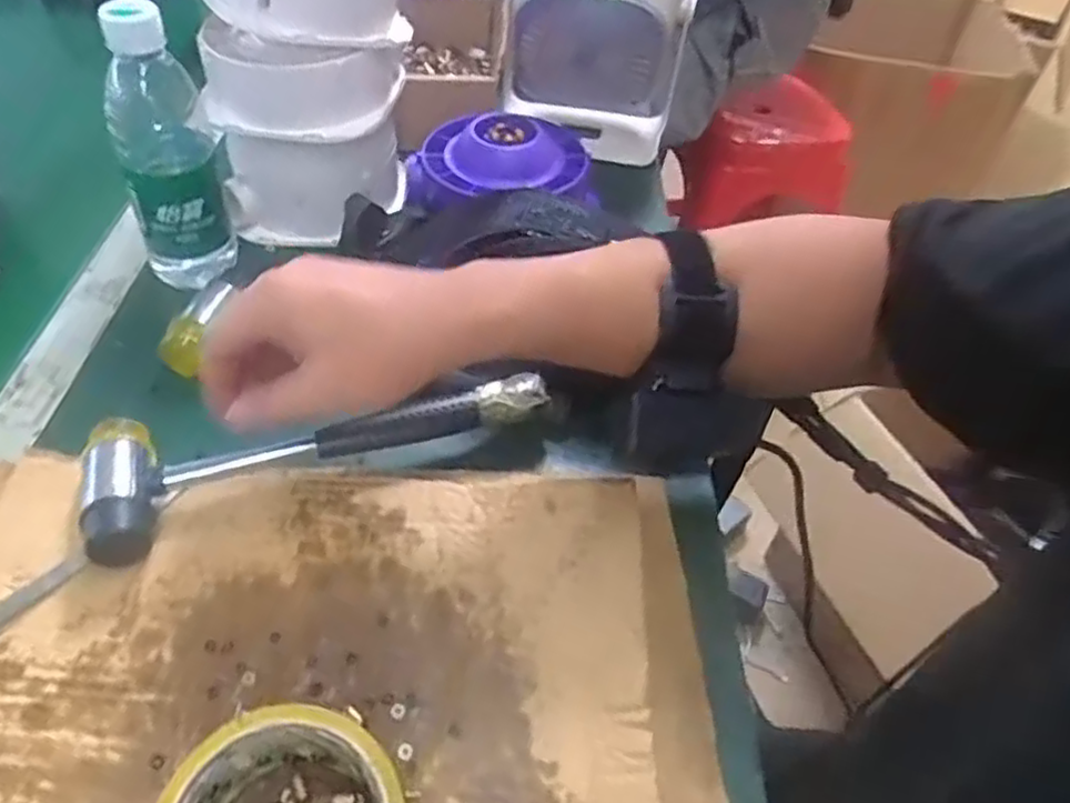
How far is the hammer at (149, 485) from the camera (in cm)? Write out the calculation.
Edge pixels: (79, 540), (539, 376)
True size across the line of sight ≈ 27.3 cm
Size in the image = sqrt((539 - 79)^2 + (540 - 376)^2) = 488 px
Focal length ≈ 760 px
Distance = focal length * true size / size in the image = 760 * 27.3 / 488 = 42.5 cm
